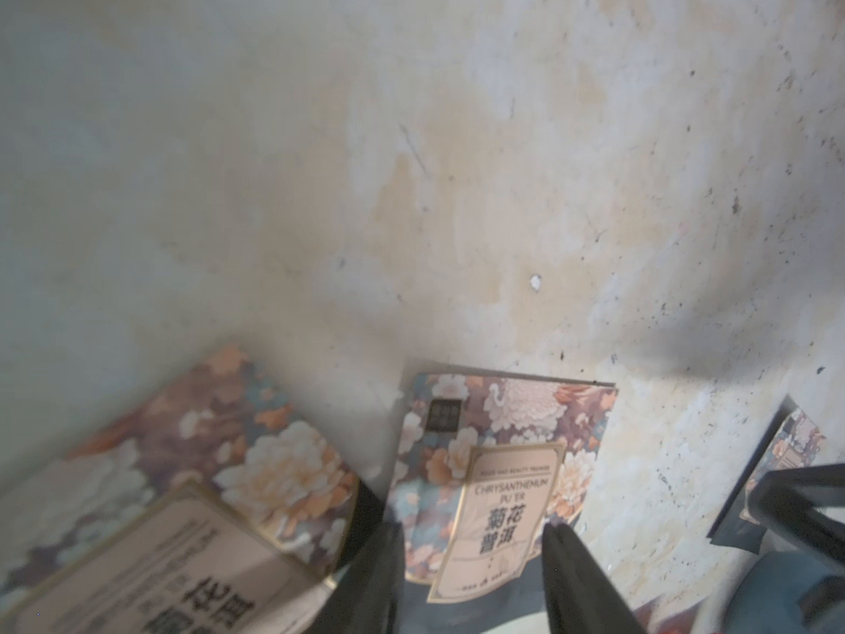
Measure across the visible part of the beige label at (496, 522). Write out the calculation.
Real size ≈ 5.3 cm
Edges: (474, 597), (520, 446)
Size in pixels = √((520 − 474)² + (597 − 446)²) = 158 px
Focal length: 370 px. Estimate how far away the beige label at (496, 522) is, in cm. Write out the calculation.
Depth = focal length × real size / size in pixels = 370 × 5.3 / 158 = 12.4 cm
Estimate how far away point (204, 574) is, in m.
0.079
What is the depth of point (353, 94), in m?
0.067
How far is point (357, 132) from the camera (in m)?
0.069
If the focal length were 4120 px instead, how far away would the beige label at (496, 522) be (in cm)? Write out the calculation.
Depth = focal length × real size / size in pixels = 4120 × 5.3 / 158 = 138.2 cm
